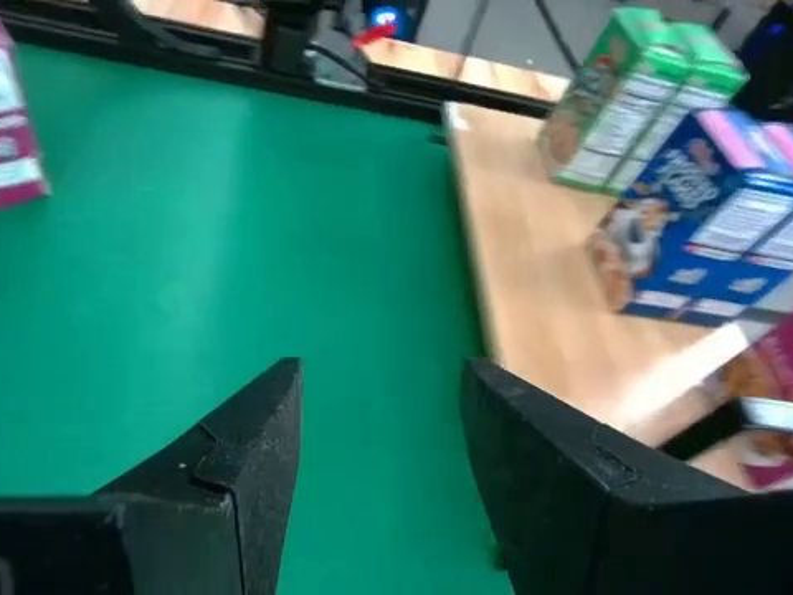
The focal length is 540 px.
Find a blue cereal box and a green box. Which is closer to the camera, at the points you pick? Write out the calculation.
Blue cereal box: pixel (717, 190), depth ≈ 29.7 cm
Green box: pixel (633, 73), depth ≈ 37.6 cm
Comparison: 29.7 < 37.6
Closer: blue cereal box
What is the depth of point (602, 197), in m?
0.460
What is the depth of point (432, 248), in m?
0.441
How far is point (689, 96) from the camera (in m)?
0.390
